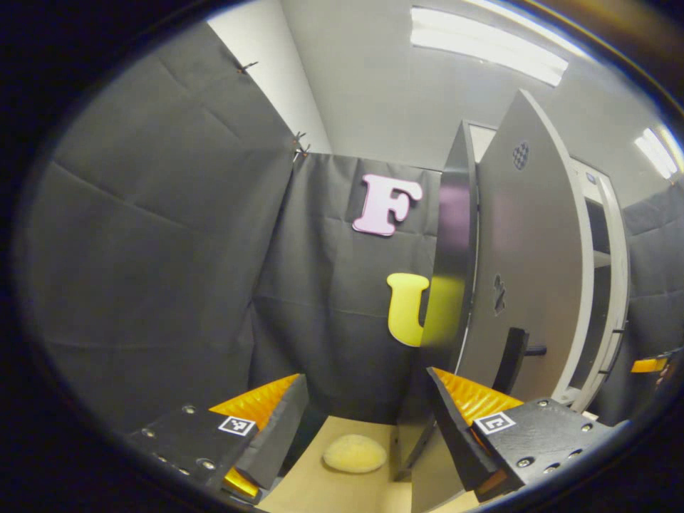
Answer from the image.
Q1. How far does the camera sit from the spot at x=407, y=137? (in millimetres) No need to be exact. Return JSON.
A1. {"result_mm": 2137}

Q2. does the spot at x=476, y=338 sit further than 170 millimeters away from the lens
Return JSON.
A2. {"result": true}

Q3. I need to know: is the spot at x=346, y=164 over 2000 millimeters from the camera? Return JSON.
A3. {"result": false}

Q4. please estimate depth for the spot at x=437, y=276
(in millimetres) No need to be exact. Return JSON.
A4. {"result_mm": 569}

